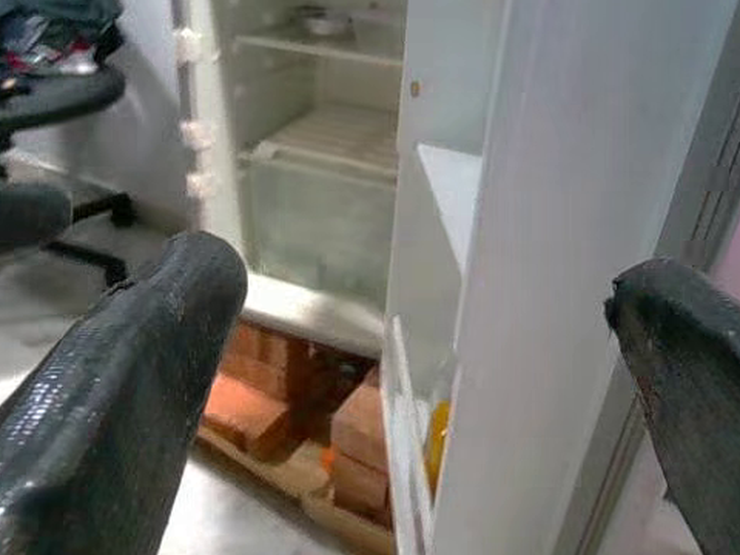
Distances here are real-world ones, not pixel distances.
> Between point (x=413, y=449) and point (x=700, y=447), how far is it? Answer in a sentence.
distance from point (x=700, y=447) to point (x=413, y=449) is roughly 56.7 centimeters
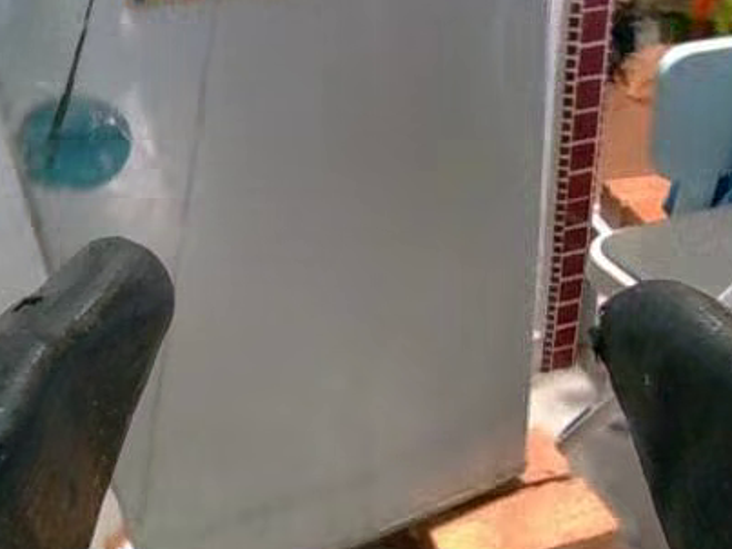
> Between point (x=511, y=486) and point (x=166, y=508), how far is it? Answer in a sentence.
distance from point (x=166, y=508) to point (x=511, y=486) is roughly 42.3 centimeters
